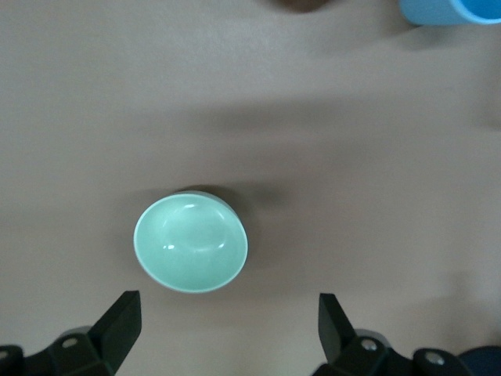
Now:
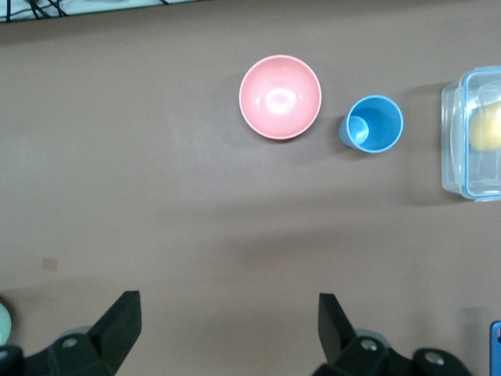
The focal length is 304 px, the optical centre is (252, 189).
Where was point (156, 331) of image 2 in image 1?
[114, 288]
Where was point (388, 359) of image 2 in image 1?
on the gripper
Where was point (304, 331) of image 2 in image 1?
[309, 289]
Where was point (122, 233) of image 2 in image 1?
[45, 157]
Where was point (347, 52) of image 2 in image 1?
out of view
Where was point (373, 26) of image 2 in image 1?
out of view
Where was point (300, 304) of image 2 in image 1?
[308, 258]
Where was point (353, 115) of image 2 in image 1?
out of view
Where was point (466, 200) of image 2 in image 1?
out of view
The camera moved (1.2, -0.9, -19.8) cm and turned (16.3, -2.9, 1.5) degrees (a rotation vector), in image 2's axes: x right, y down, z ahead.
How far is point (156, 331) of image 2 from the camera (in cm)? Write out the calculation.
Match in image 1: (114, 288)
Lens distortion: small
Without the rotation = (114, 288) rotated by (-16.3, 2.9, -1.5) degrees = (117, 397)
Shift in y = 397 - 331 = 66 px
Pixels from centre = 397 - 189 = 208 px
Depth = (focal length * move down - pixels from centre * move ahead) / shift = (304 * (-0.9) - 208 * (-19.8)) / 66 = (-273.6 - (-4118.4)) / 66 = 3844.8 / 66 = 58.3 cm
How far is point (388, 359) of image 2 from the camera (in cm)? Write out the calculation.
Match in image 1: it moves with the camera, so can't triangulate
Estimated depth ~ 9.9 cm
